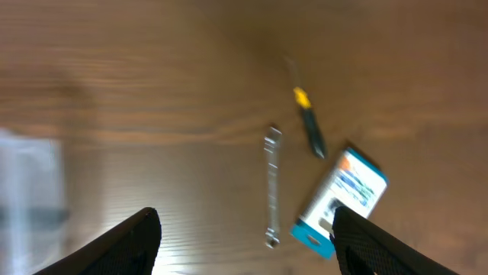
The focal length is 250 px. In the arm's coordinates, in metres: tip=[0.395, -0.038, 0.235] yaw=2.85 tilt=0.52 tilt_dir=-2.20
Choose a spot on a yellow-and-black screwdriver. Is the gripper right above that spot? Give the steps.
Yellow-and-black screwdriver: at (309, 125)
Going straight down, the gripper lands at: (209, 172)
Offset right in the picture ≈ 0.139 m
Offset up in the picture ≈ 0.065 m
Picture right, in the arm's axes = (cos(yaw), sin(yaw)) = (cos(2.85), sin(2.85)) = (-0.958, 0.287)
Picture up, in the arm's axes = (-sin(yaw), cos(yaw)) = (-0.287, -0.958)
Move = offset right × picture right + offset up × picture up = 0.139 × (-0.958, 0.287) + 0.065 × (-0.287, -0.958) = (-0.152, -0.022) m
Goal = tip + move = (0.395, -0.038) + (-0.152, -0.022) = (0.243, -0.060) m
Length of the move = √((-0.152)² + (-0.022)²) = 0.154 m
Lined up (within 0.02 m)? 0.154 ≥ 0.02, so no
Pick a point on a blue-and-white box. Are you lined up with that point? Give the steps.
Blue-and-white box: at (343, 199)
Going straight down, the gripper lands at: (209, 172)
Offset right in the picture ≈ 0.186 m
Offset up in the picture ≈ -0.039 m
Picture right, in the arm's axes = (cos(yaw), sin(yaw)) = (cos(2.85), sin(2.85)) = (-0.958, 0.287)
Picture up, in the arm's axes = (-sin(yaw), cos(yaw)) = (-0.287, -0.958)
Move = offset right × picture right + offset up × picture up = 0.186 × (-0.958, 0.287) + (-0.039) × (-0.287, -0.958) = (-0.167, 0.091) m
Goal = tip + move = (0.395, -0.038) + (-0.167, 0.091) = (0.228, 0.053) m
Length of the move = √((-0.167)² + 0.091²) = 0.190 m
Lined up (within 0.02 m)? 0.190 ≥ 0.02, so no
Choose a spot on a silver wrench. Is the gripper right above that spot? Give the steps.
Silver wrench: at (271, 183)
Going straight down, the gripper lands at: (209, 172)
Offset right in the picture ≈ 0.088 m
Offset up in the picture ≈ -0.018 m
Picture right, in the arm's axes = (cos(yaw), sin(yaw)) = (cos(2.85), sin(2.85)) = (-0.958, 0.287)
Picture up, in the arm's axes = (-sin(yaw), cos(yaw)) = (-0.287, -0.958)
Move = offset right × picture right + offset up × picture up = 0.088 × (-0.958, 0.287) + (-0.018) × (-0.287, -0.958) = (-0.079, 0.042) m
Goal = tip + move = (0.395, -0.038) + (-0.079, 0.042) = (0.316, 0.004) m
Length of the move = √((-0.079)² + 0.042²) = 0.089 m
Lined up (within 0.02 m)? 0.089 ≥ 0.02, so no
